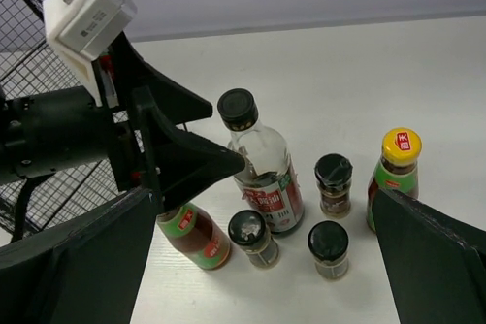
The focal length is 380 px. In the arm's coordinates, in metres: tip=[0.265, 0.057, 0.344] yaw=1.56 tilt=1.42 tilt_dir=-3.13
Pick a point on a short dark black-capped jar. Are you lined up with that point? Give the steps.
Short dark black-capped jar: at (249, 232)
Spot straight below the gripper: (323, 319)
Offset right in the image ~ -0.065 m
Offset up in the image ~ 0.074 m
Image right, in the arm's axes = (cos(yaw), sin(yaw)) = (cos(1.56), sin(1.56)) = (0.011, 1.000)
Image up, in the arm's axes = (-sin(yaw), cos(yaw)) = (-1.000, 0.011)
Move = offset right * image right + offset up * image up = -0.065 * (0.011, 1.000) + 0.074 * (-1.000, 0.011) = (-0.075, -0.064) m
Goal = tip + move = (0.265, 0.057) + (-0.075, -0.064) = (0.190, -0.007) m
Distance to move = sqrt((-0.075)**2 + (-0.064)**2) = 0.099 m
Lined up (within 0.02 m)? 0.099 >= 0.02, so no
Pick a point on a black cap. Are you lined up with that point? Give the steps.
Black cap: at (327, 241)
Spot straight below the gripper: (323, 319)
Offset right in the image ~ 0.015 m
Offset up in the image ~ 0.060 m
Image right, in the arm's axes = (cos(yaw), sin(yaw)) = (cos(1.56), sin(1.56)) = (0.011, 1.000)
Image up, in the arm's axes = (-sin(yaw), cos(yaw)) = (-1.000, 0.011)
Move = offset right * image right + offset up * image up = 0.015 * (0.011, 1.000) + 0.060 * (-1.000, 0.011) = (-0.060, 0.016) m
Goal = tip + move = (0.265, 0.057) + (-0.060, 0.016) = (0.205, 0.073) m
Distance to move = sqrt((-0.060)**2 + 0.016**2) = 0.062 m
Lined up (within 0.02 m)? 0.062 >= 0.02, so no
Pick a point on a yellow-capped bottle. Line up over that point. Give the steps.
Yellow-capped bottle: at (396, 173)
Spot straight below the gripper: (323, 319)
Offset right in the image ~ 0.085 m
Offset up in the image ~ 0.101 m
Image right, in the arm's axes = (cos(yaw), sin(yaw)) = (cos(1.56), sin(1.56)) = (0.011, 1.000)
Image up, in the arm's axes = (-sin(yaw), cos(yaw)) = (-1.000, 0.011)
Move = offset right * image right + offset up * image up = 0.085 * (0.011, 1.000) + 0.101 * (-1.000, 0.011) = (-0.100, 0.086) m
Goal = tip + move = (0.265, 0.057) + (-0.100, 0.086) = (0.165, 0.143) m
Distance to move = sqrt((-0.100)**2 + 0.086**2) = 0.132 m
Lined up already (within 0.02 m)? 0.132 >= 0.02, so no
